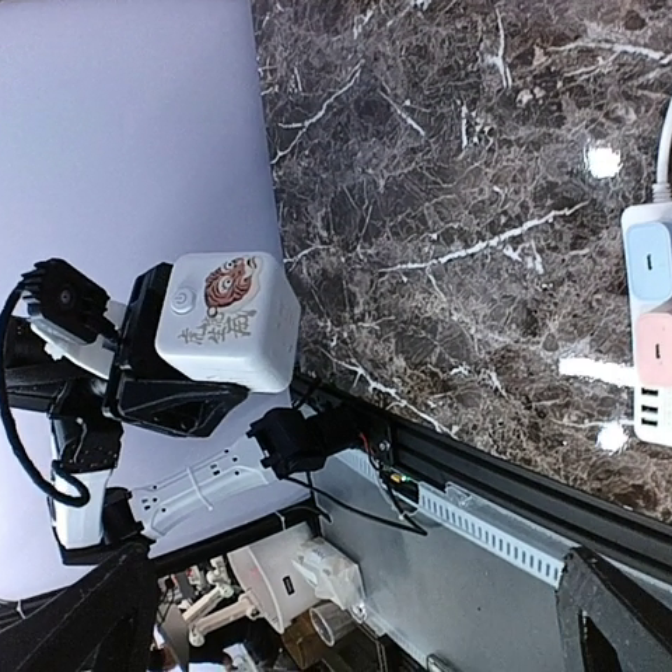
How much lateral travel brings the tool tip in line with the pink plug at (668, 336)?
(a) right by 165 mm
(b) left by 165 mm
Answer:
a
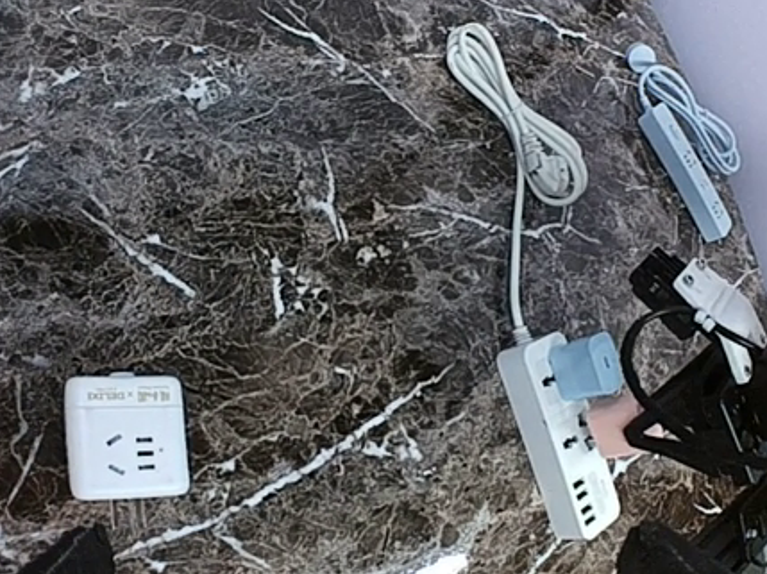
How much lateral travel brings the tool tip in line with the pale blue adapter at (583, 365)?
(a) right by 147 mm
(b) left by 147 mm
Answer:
a
